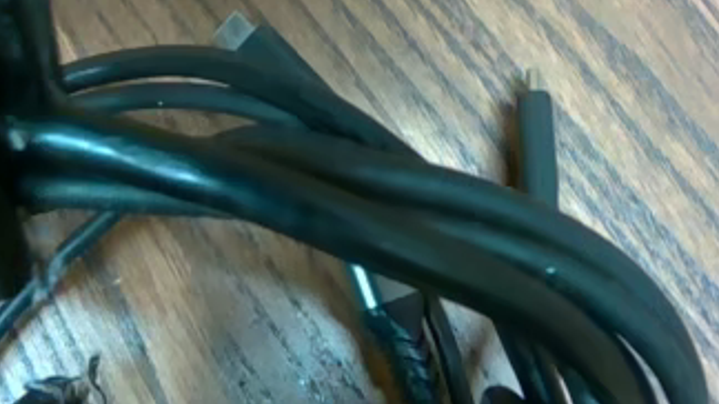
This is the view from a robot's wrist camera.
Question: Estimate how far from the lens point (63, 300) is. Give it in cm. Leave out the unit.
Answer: 12.3

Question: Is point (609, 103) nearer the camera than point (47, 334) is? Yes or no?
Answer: No

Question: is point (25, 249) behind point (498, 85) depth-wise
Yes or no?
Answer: No

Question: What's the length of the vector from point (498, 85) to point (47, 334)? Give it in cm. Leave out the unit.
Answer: 9.7

